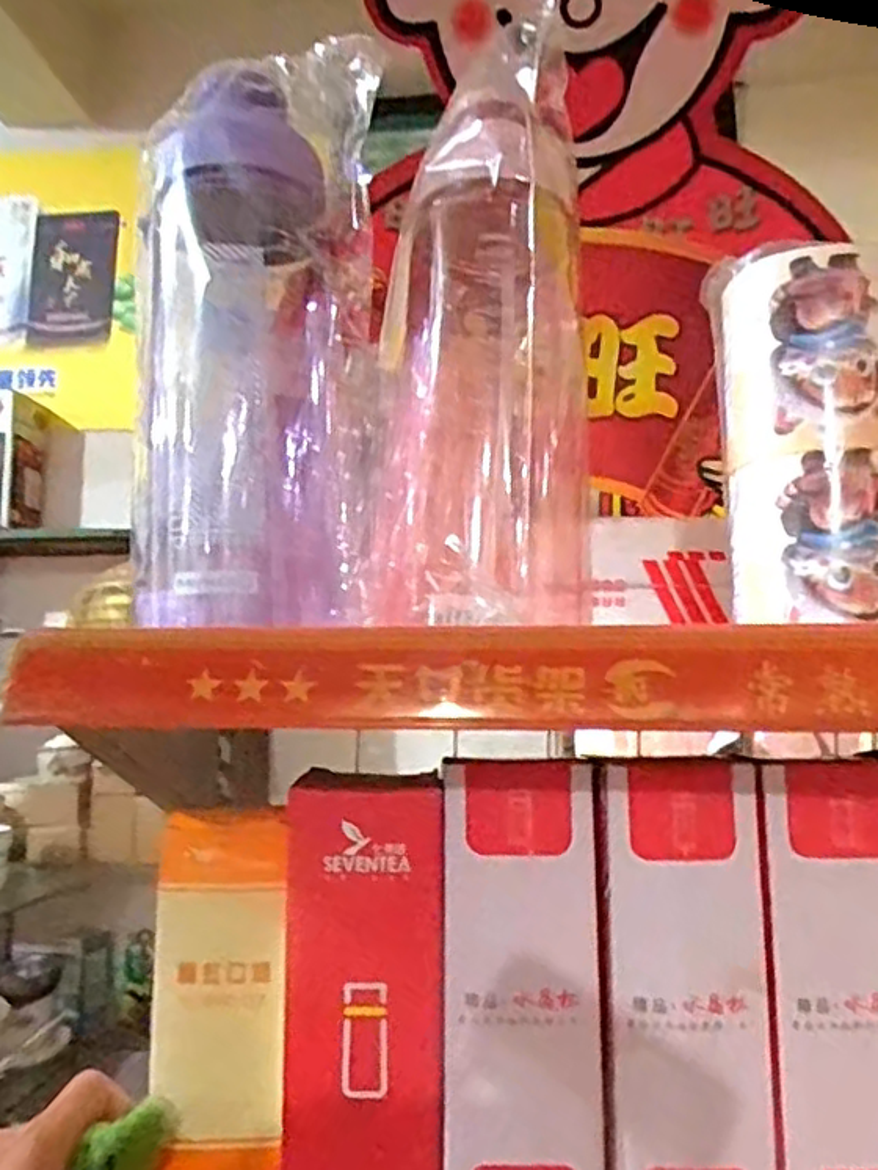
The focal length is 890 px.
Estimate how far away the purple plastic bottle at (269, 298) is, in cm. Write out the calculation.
Endpoints: (265, 56), (254, 627)
Real span ≈ 29.2 cm
Span in pixels = √((265 - 254)² + (627 - 56)²) = 571 px
Distance = focal length · real span / span in pixels = 890 · 29.2 / 571 = 45.5 cm
